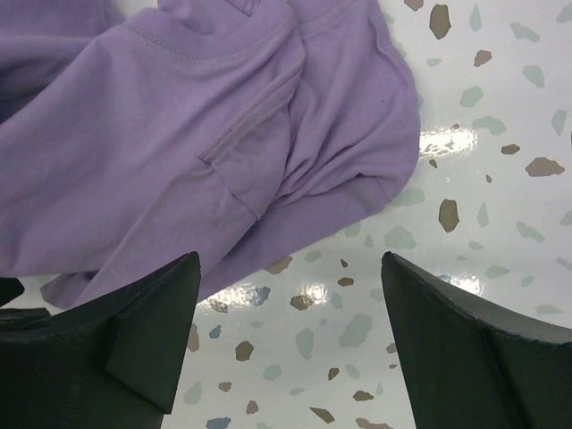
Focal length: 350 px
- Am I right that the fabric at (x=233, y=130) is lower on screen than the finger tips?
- No.
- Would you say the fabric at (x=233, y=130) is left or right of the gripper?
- Aligning the TCP with the fabric at (x=233, y=130) requires a shift to the left.
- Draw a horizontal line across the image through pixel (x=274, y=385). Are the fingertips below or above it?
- In the image, the fingertips are above pixel (x=274, y=385).
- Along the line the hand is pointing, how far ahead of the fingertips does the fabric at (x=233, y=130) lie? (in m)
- Only counting the approach direction, the fabric at (x=233, y=130) is forward of the fingertip plane by 0.077 m.
